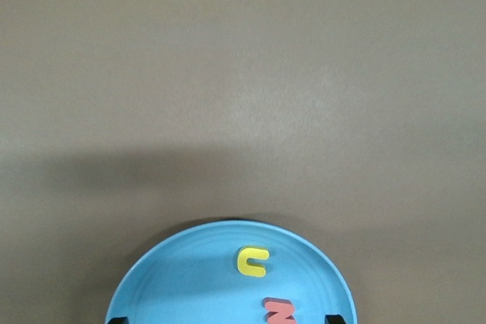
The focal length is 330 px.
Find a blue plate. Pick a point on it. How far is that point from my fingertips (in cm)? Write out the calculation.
Where the fingertips would meet: pixel (228, 320), depth ≈ 16.4 cm
Blue plate: pixel (186, 292), depth ≈ 26.9 cm
Forward = object depth - fingertip depth = 26.9 - 16.4 = 10.5 cm
Right of the fingertips ≈ -4.1 cm
Down from the fingertips ≈ 1.6 cm
Distance = √(forward² + right² + down²) = √(10.5² + (-4.1)² + 1.6²) = 11.4 cm
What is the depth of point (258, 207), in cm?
26.7
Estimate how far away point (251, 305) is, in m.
0.28
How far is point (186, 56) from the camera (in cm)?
24.5
